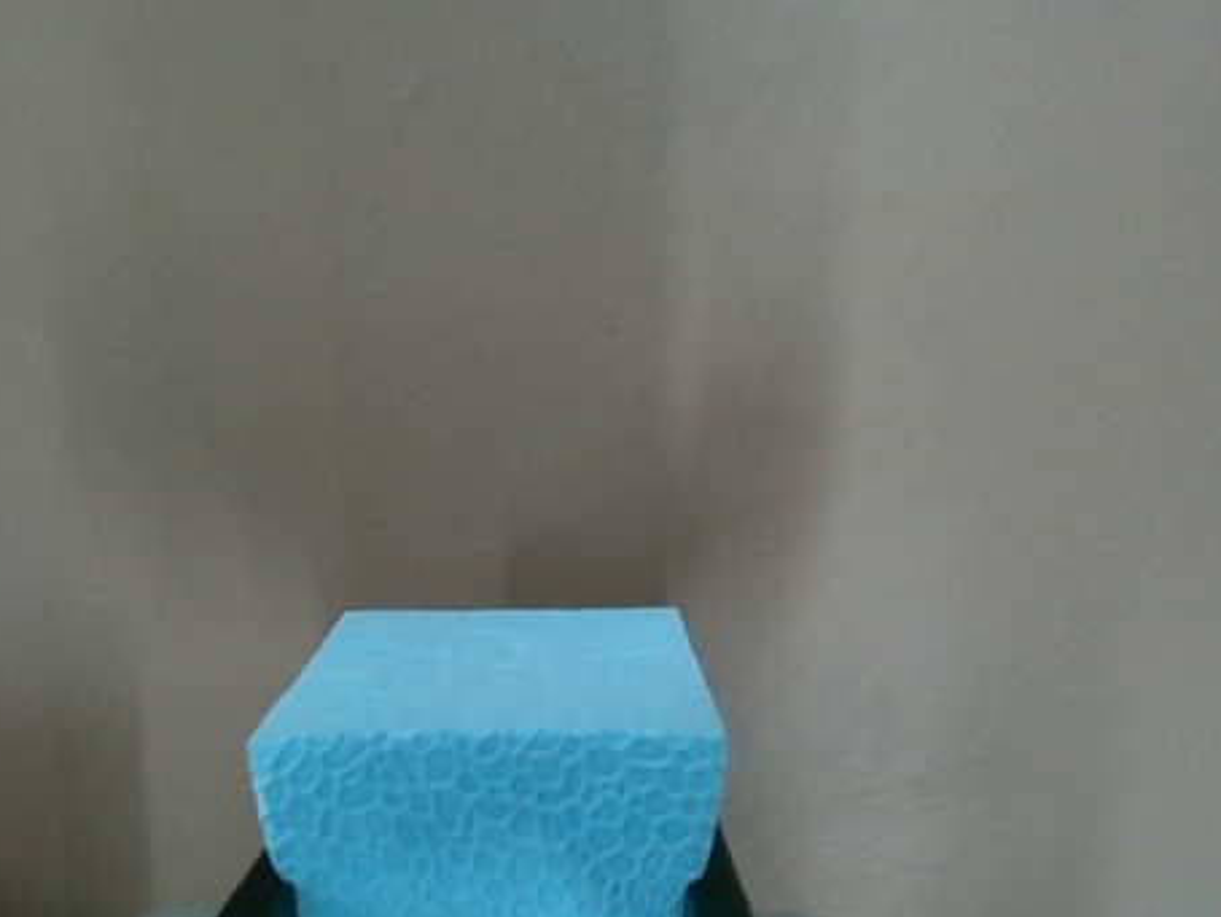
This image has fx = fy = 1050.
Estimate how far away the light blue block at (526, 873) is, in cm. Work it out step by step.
Physical span ≈ 5.3 cm
Opposite edges: (283, 873), (697, 873)
Span in pixels = 697 − 283 = 414 px
Depth = focal length × physical span / span in pixels = 1050 × 5.3 / 414 = 13.4 cm
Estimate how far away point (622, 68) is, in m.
0.185
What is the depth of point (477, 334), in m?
0.195
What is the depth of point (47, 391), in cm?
20.5
